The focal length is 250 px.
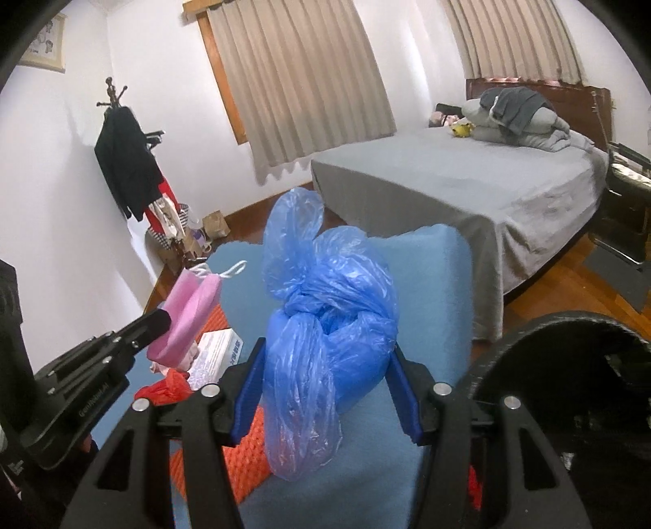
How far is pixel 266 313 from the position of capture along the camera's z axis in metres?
0.371

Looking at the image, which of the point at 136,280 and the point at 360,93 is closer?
the point at 136,280

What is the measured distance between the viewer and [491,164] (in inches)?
32.41

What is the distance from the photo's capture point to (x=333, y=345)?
9.5 cm

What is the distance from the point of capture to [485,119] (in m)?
1.177

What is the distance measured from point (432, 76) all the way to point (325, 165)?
232.3cm

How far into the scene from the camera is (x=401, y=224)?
3.282ft

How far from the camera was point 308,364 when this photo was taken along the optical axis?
9.1 cm

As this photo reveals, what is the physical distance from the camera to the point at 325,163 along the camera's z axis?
1.631m

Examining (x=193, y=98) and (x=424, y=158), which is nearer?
(x=424, y=158)

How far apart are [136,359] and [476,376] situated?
0.537 m

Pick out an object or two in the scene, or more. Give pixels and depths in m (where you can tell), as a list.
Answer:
- knotted blue plastic bag (325, 321): 0.103 m
- black bin (570, 366)

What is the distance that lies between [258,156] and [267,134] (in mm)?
236

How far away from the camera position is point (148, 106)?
59.15 inches

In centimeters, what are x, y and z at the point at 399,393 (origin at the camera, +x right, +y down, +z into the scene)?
(2.8, 4.4, 8.5)

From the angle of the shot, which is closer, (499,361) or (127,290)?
(499,361)

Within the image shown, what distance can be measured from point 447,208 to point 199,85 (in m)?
2.438

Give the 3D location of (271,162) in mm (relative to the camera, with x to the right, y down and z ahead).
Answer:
(-536, -1117, 2229)
